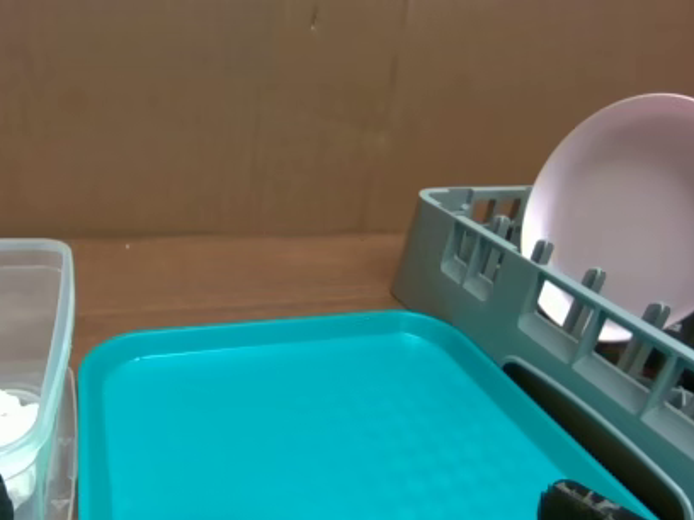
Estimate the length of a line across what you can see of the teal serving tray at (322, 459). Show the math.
Physical size: about 30.8 cm
Opposite edges: (80, 461), (594, 461)
Apparent size = 594 - 80 = 514 px
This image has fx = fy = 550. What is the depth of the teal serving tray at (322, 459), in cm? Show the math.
Depth = focal length * physical size / apparent size = 550 * 30.8 / 514 = 33.0 cm
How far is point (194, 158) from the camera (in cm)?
57.9
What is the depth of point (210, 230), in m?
0.624
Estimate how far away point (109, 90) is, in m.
0.526
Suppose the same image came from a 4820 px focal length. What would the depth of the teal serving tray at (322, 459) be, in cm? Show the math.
Depth = focal length * physical size / apparent size = 4820 * 30.8 / 514 = 288.8 cm
